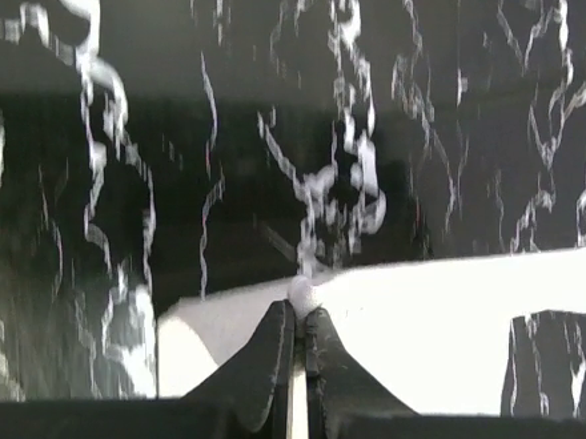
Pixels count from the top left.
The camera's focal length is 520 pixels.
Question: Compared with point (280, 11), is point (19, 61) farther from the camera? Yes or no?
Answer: No.

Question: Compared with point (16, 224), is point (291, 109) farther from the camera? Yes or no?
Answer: Yes.

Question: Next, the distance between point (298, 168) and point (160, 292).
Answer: 3.7 inches.

